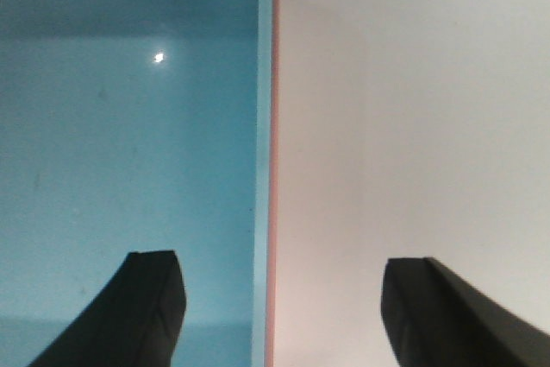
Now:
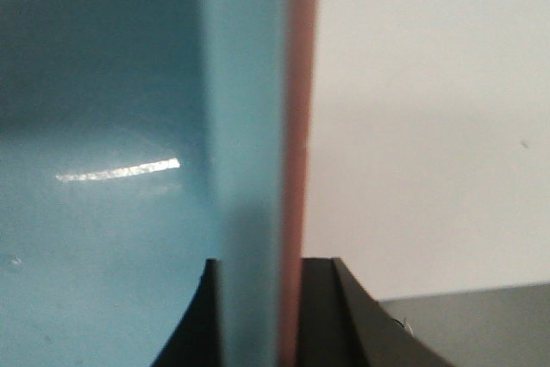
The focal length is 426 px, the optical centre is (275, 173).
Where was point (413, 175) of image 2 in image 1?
[326, 261]
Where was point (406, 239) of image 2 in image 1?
[332, 326]
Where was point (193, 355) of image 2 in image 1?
on the gripper
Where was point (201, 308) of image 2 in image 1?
on the gripper
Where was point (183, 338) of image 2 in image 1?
on the gripper
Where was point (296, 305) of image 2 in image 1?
on the gripper
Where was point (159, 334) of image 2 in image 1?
out of view
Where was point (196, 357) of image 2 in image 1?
on the gripper
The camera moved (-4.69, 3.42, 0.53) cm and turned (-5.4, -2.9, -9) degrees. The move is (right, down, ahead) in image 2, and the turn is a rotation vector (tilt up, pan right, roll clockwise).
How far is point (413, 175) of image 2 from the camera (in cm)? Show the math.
In image 1: (326, 261)
Lens distortion: small
With the camera's turn undone = (326, 261) rotated by (5.4, 2.9, 9) degrees = (336, 229)
Parallax in x = 336 - 413 = -77 px
Pixels from centre = 336 - 275 = 61 px
Depth = (focal length × move right - pixels from centre × move ahead) / parallax = (426 × (-4.69) - 61 × 0.53) / (-77) = (-1997.94 - 32.33) / (-77) = -2030.27 / (-77) = 26.4 cm
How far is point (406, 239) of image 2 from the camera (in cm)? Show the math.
In image 1: (332, 326)
Lens distortion: small
With the camera's turn undone = (332, 326) rotated by (5.4, 2.9, 9) degrees = (331, 291)
Parallax in x = 331 - 406 = -75 px
Pixels from centre = 331 - 275 = 56 px
Depth = (focal length × move right - pixels from centre × move ahead) / parallax = (426 × (-4.69) - 56 × 0.53) / (-75) = (-1997.94 - 29.68) / (-75) = -2027.62 / (-75) = 27.0 cm
